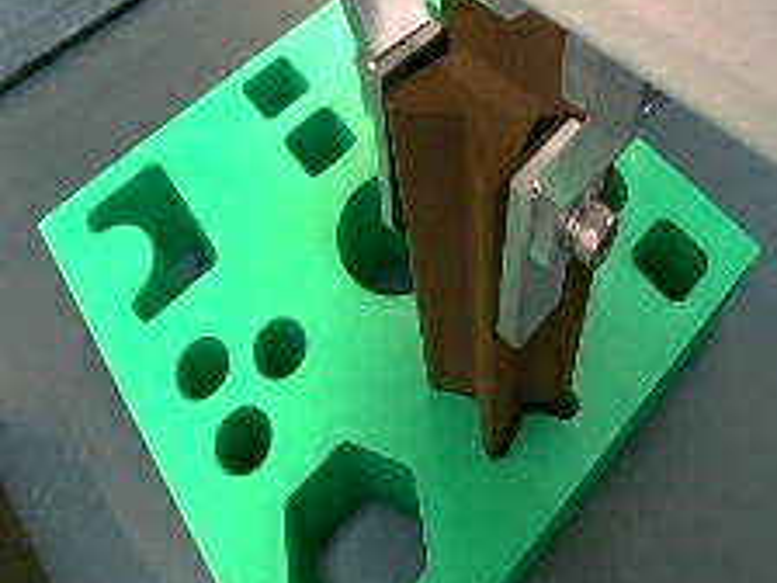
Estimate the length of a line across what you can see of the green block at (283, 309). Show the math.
Actual span ~ 24.1 cm
Opposite edges: (106, 170), (557, 523)
Span in pixels = sqrt((557 - 106)**2 + (523 - 170)**2) = 573 px
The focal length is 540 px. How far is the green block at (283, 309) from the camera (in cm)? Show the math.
Distance from the camera = focal length * actual span / span in pixels = 540 * 24.1 / 573 = 22.7 cm
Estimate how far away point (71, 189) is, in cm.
32.3
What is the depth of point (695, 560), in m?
0.23
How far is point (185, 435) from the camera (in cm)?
20.8
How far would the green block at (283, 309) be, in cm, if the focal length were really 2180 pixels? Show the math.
Distance from the camera = focal length * actual span / span in pixels = 2180 * 24.1 / 573 = 91.7 cm
